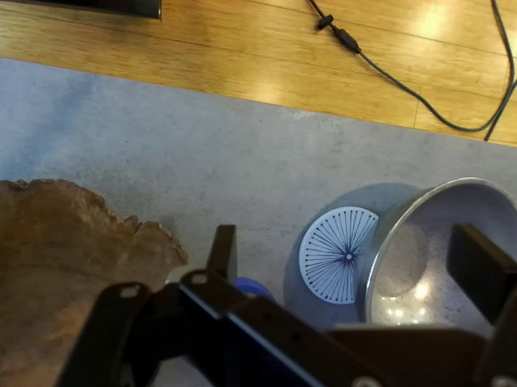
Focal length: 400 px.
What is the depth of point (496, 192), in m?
0.35
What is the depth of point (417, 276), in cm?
43.8
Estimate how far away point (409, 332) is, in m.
0.10
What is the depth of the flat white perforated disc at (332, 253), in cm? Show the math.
True size: about 10.0 cm
Edges: (319, 297), (347, 205)
Size in pixels = sqrt((347 - 319)^2 + (297 - 205)^2) = 96 px
Distance = focal length * true size / size in pixels = 400 * 10.0 / 96 = 41.7 cm
